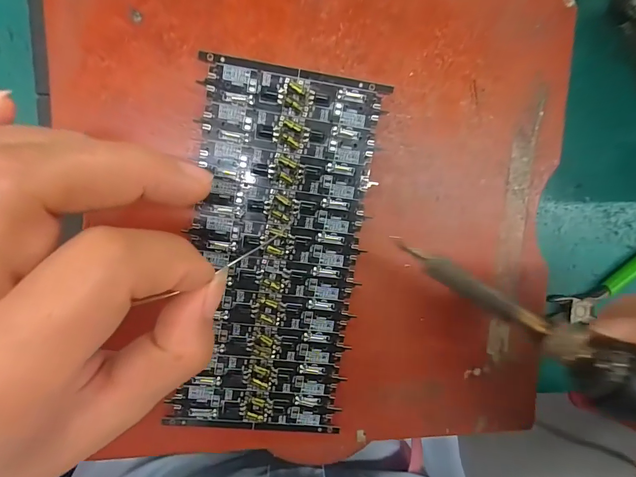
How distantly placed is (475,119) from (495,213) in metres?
0.05

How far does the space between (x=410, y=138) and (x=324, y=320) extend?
9.4 cm

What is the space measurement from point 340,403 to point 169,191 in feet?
0.44

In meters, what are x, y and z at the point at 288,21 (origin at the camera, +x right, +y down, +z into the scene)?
(-0.012, -0.093, 0.155)

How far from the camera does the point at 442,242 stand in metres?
0.18

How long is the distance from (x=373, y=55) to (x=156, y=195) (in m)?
0.12

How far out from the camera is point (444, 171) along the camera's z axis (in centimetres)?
17.3

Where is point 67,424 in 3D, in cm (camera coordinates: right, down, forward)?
(-7.1, 5.3, 10.3)

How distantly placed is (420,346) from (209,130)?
0.14 metres

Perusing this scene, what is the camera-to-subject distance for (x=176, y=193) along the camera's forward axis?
0.330ft

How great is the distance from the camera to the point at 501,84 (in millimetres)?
170

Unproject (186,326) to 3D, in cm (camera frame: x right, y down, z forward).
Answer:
(-4.1, 2.7, 11.4)

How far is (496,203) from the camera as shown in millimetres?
178

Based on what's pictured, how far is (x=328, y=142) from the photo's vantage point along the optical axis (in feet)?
0.53

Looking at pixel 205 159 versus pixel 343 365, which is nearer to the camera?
pixel 205 159

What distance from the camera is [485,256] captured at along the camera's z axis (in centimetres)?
18.0

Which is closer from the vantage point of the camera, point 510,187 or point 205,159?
point 205,159

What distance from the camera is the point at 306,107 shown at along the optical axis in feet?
0.52

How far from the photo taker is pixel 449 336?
18.1 cm

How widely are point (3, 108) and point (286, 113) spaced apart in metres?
0.09
